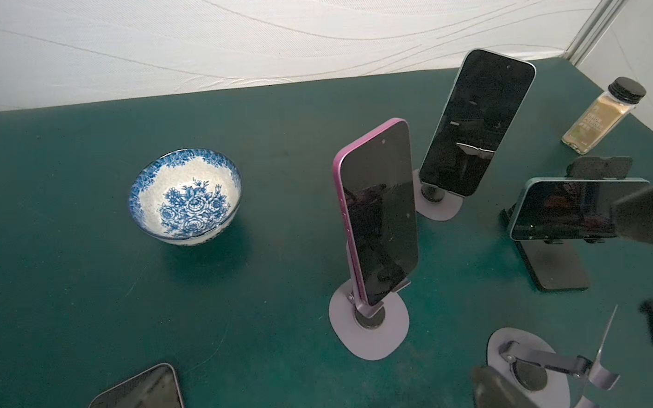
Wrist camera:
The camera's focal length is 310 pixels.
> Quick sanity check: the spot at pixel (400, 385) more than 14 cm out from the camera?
Yes
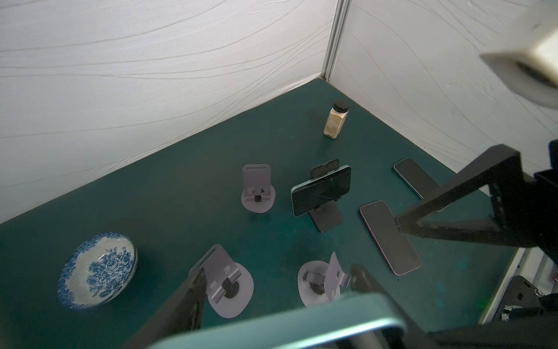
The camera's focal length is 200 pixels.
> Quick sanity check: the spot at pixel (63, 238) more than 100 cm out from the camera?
No
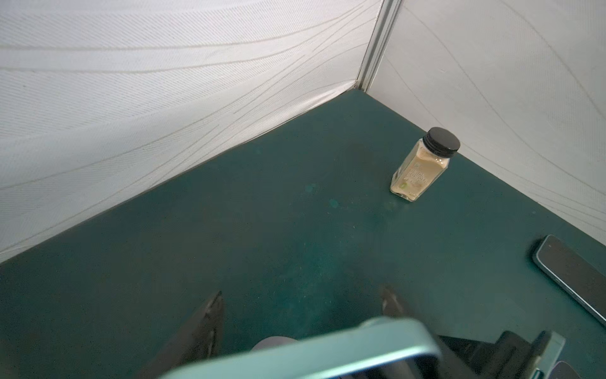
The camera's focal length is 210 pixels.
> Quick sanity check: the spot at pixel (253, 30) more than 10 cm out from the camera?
Yes
